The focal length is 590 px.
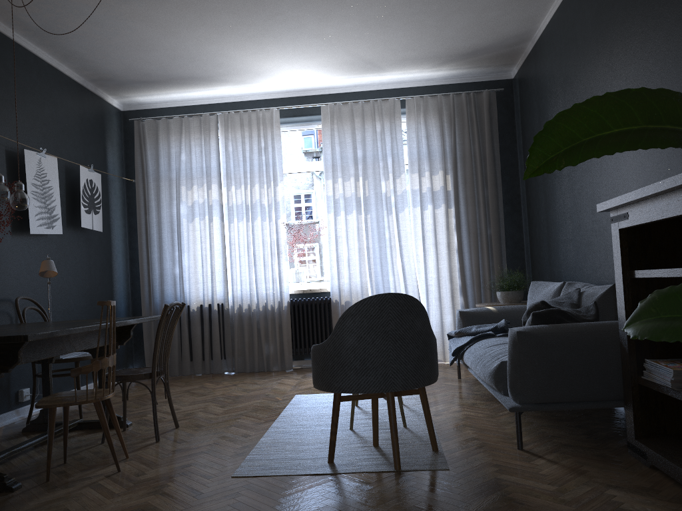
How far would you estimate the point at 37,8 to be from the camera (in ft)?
14.1

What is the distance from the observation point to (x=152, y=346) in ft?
20.6

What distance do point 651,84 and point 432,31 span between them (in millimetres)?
2354

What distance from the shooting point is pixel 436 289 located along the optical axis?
6.10 meters

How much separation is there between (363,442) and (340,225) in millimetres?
3262

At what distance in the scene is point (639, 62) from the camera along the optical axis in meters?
3.32

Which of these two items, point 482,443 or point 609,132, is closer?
point 609,132

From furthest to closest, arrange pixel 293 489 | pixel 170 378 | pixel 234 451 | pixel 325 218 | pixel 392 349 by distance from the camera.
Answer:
pixel 325 218 → pixel 170 378 → pixel 234 451 → pixel 392 349 → pixel 293 489

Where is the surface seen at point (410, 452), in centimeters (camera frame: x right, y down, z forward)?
(35, 94, 294)

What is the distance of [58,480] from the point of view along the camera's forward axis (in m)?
2.84

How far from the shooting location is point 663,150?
3102 millimetres

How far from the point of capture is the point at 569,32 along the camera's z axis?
4.43 metres

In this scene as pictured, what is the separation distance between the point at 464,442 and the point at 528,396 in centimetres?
45

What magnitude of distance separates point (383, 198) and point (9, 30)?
3.58 m

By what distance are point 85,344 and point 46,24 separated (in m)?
2.65

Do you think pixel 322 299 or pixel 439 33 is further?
pixel 322 299

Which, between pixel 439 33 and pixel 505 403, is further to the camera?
pixel 439 33

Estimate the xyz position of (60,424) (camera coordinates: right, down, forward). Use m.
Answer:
(-1.87, 1.07, 3.95)

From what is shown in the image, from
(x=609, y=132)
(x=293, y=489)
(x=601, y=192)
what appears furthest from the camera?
(x=601, y=192)

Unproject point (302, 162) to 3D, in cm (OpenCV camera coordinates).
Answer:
(-44, -116, 664)

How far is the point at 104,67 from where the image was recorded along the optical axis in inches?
215

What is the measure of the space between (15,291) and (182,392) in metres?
1.58

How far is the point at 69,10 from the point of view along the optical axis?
14.3 feet
